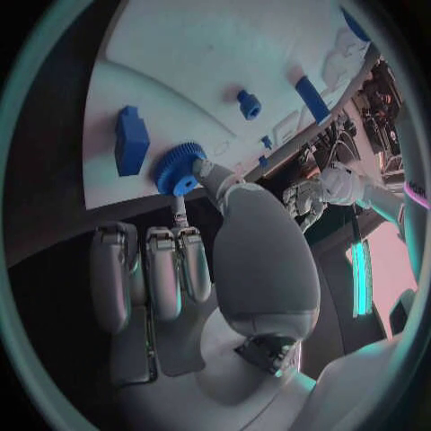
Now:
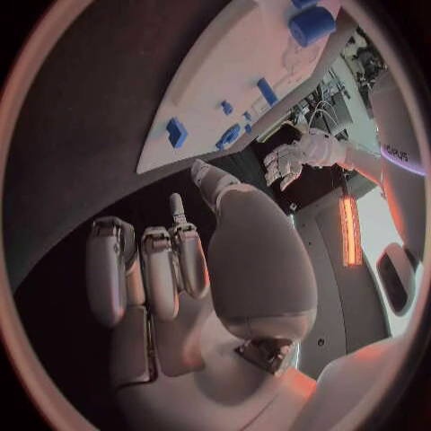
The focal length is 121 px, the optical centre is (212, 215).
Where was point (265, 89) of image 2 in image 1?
[309, 94]
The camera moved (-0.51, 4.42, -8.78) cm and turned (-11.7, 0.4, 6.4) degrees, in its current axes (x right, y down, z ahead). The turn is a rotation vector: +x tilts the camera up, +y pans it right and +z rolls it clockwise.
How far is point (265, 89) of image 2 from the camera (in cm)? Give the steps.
In image 1: (309, 94)
Lens distortion: too large to triangulate
Estimated depth ~ 13.3 cm
